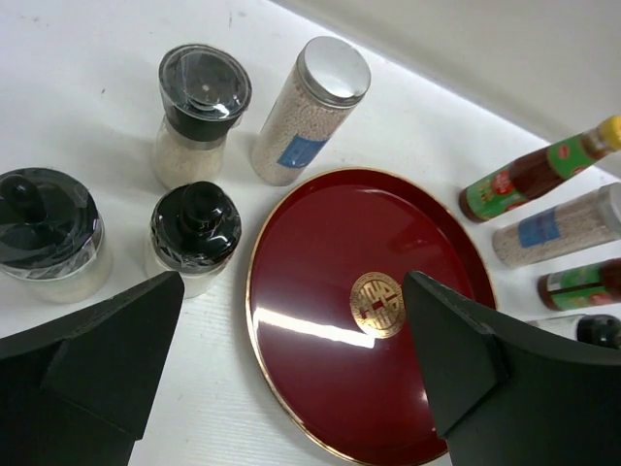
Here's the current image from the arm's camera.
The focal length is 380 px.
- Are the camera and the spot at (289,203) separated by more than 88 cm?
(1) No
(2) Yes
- (1) No
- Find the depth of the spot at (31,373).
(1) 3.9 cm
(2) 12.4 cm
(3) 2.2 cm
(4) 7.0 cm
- (4) 7.0 cm
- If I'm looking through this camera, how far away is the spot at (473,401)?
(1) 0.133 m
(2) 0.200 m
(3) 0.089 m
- (3) 0.089 m
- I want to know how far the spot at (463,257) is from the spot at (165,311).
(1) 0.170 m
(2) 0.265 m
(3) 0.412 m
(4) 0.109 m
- (3) 0.412 m
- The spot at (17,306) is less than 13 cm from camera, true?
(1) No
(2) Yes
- (1) No
